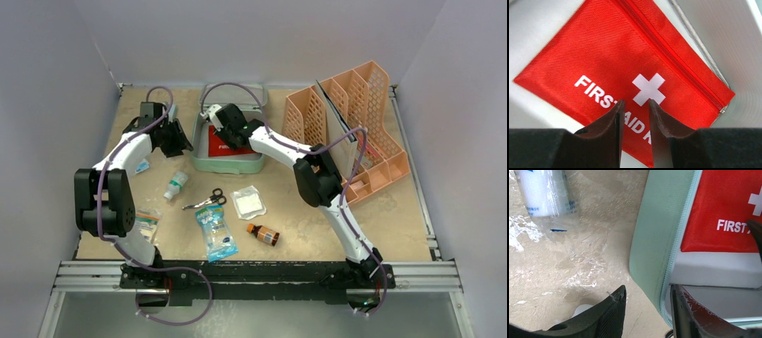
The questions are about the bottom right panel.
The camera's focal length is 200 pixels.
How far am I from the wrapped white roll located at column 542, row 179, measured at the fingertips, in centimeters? 10.9 cm
